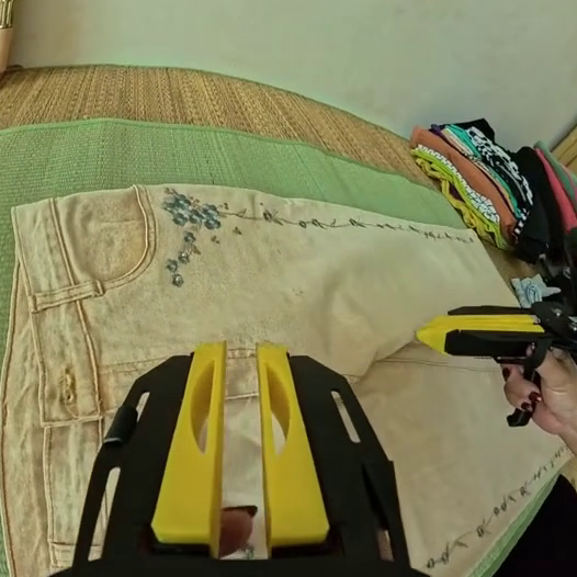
1. By how much does the camera's distance to point column 350, row 142 exceed its distance to point column 201, row 267? Answer in a sentence.
Relative to the camera, point column 350, row 142 is deeper than point column 201, row 267 by 403mm.
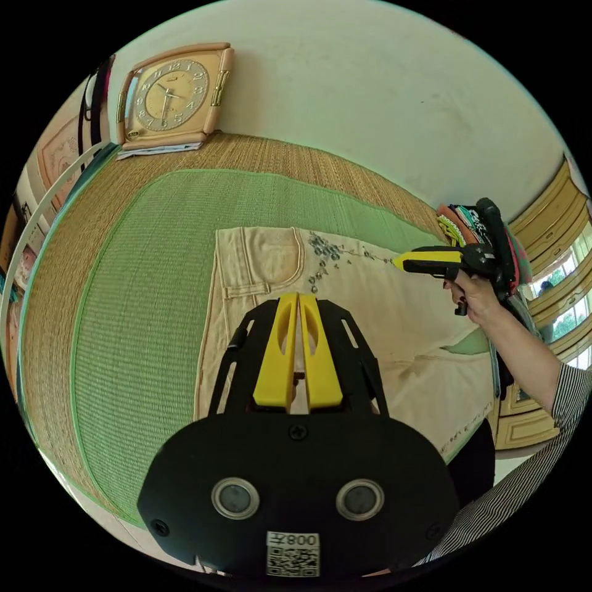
2. By how much does the camera's distance to point column 402, row 278 exceed its distance to point column 195, row 311? Answer in a sentence.
Relative to the camera, point column 402, row 278 is deeper than point column 195, row 311 by 130mm.
